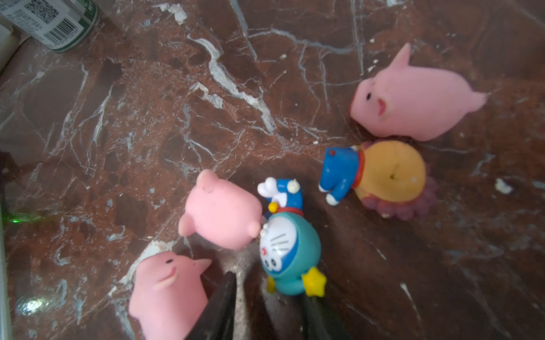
Input: Could the gripper sweep through the whole right half of the photo and hit the figurine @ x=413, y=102?
Options: yes | no
Output: yes
Input: Suppose I mirror this picture across its vertical axis. Would the figurine then appear on the right or left?
Options: left | right
Output: left
